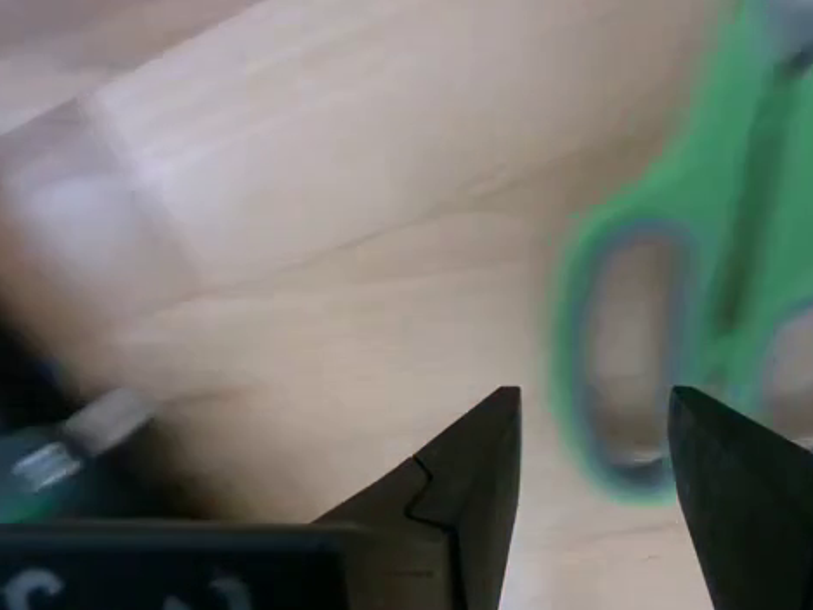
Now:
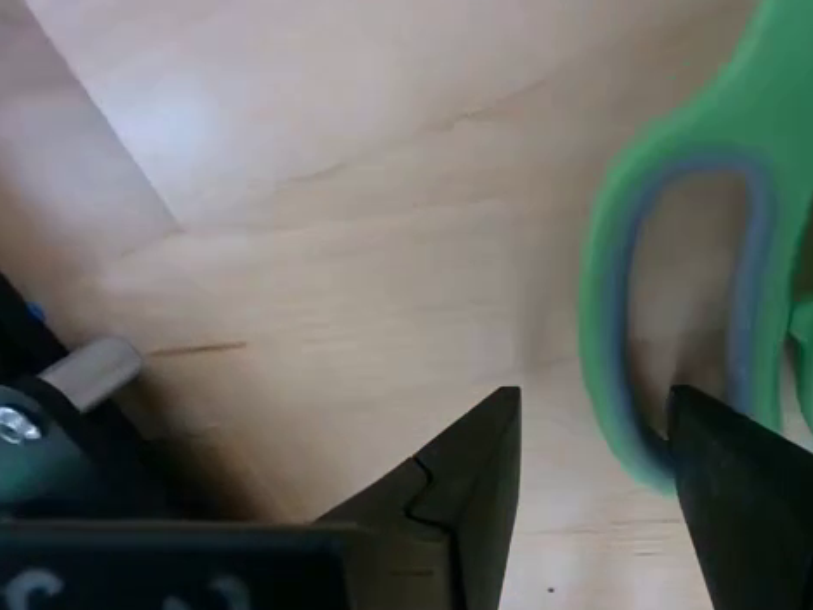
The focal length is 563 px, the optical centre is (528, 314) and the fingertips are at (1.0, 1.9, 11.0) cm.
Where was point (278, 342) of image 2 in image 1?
[283, 389]
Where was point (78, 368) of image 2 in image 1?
[94, 416]
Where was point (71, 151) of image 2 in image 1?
[110, 223]
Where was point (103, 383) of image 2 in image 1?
[116, 430]
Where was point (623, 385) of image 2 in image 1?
[583, 417]
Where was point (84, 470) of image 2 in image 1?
[95, 507]
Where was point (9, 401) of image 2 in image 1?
[34, 446]
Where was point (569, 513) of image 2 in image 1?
[541, 531]
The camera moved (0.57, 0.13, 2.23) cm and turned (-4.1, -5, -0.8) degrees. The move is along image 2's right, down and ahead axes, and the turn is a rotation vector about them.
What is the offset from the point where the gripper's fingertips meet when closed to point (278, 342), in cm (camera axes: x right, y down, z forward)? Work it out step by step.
Same point in image 1: (283, 389)
Lens distortion: small
With the camera's turn undone = (283, 389) rotated by (4.1, 5, 0.8) degrees = (340, 344)
Parallax in x = 340 - 278 = 62 px
Pixels from centre = 340 - 528 = -188 px
Depth = (focal length · move right - pixels from centre · move ahead) / parallax = (563 · 0.57 - (-188) · 2.23) / 62 = (320.91 - (-419.24)) / 62 = 740.15 / 62 = 11.9 cm
Right of the camera = (x - centre x) · depth / focal length = (278 - 528) · 11.9 / 563 = -5.3 cm
Down from the camera = (y - centre y) · depth / focal length = (342 - 314) · 11.9 / 563 = 0.6 cm
From the fingertips = (right, down, depth) - fingertips = (-5.3, 0.6, 11.9) - (1.0, 1.9, 11.0) = (-6.3, -1.3, 0.9) cm
Is that point where the fingertips would close? no
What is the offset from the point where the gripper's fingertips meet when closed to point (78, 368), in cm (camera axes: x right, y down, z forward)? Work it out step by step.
Same point in image 1: (94, 416)
Lens distortion: small
With the camera's turn undone = (94, 416) rotated by (4.1, 5, 0.8) degrees = (170, 365)
Parallax in x = 170 - 78 = 92 px
Pixels from centre = 170 - 528 = -358 px
Depth = (focal length · move right - pixels from centre · move ahead) / parallax = (563 · 0.57 - (-358) · 2.23) / 92 = (320.91 - (-798.34)) / 92 = 1119.25 / 92 = 12.2 cm
Right of the camera ≈ -9.9 cm
Down from the camera ≈ 1.2 cm
From the fingertips = (right, down, depth) - fingertips = (-9.9, 1.2, 12.2) - (1.0, 1.9, 11.0) = (-10.9, -0.7, 1.2) cm
Is that point where the fingertips would close? no
